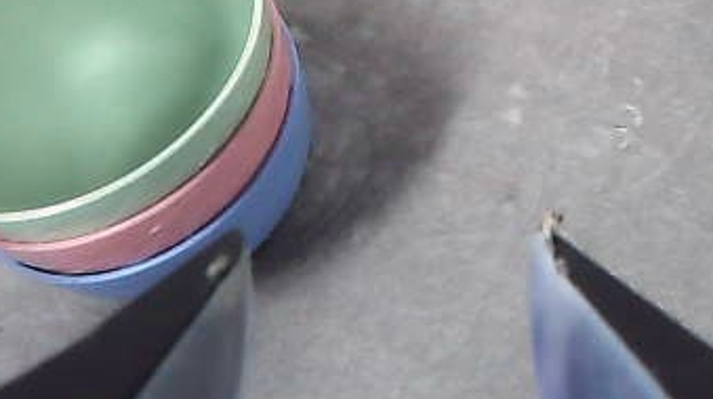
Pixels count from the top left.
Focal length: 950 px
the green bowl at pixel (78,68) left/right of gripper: Left.
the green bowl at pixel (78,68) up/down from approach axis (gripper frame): Down: 9 centimetres.
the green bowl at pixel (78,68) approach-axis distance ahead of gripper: 30 centimetres.
